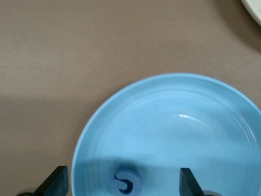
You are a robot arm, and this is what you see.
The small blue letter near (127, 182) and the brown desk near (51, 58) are 5.9 in apart.
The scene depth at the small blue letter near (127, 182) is 7.5 in.
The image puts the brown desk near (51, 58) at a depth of 7.8 in.
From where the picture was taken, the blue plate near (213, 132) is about 7.5 in away.
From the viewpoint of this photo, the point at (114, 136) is 7.5 in away.
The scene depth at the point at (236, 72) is 7.6 in.
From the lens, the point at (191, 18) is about 7.6 in away.
